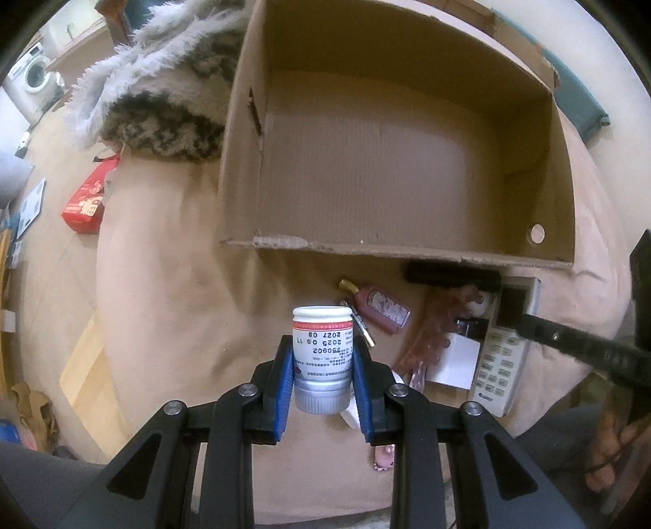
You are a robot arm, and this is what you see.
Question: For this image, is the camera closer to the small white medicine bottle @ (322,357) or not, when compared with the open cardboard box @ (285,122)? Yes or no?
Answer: yes

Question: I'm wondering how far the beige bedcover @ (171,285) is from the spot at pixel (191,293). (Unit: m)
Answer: approximately 0.020 meters

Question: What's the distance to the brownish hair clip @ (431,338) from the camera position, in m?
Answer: approximately 0.188 meters

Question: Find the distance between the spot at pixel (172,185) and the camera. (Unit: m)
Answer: approximately 0.193 meters

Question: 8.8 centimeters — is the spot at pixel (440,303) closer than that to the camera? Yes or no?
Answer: no

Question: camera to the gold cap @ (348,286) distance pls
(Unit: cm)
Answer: approximately 19.1 centimeters

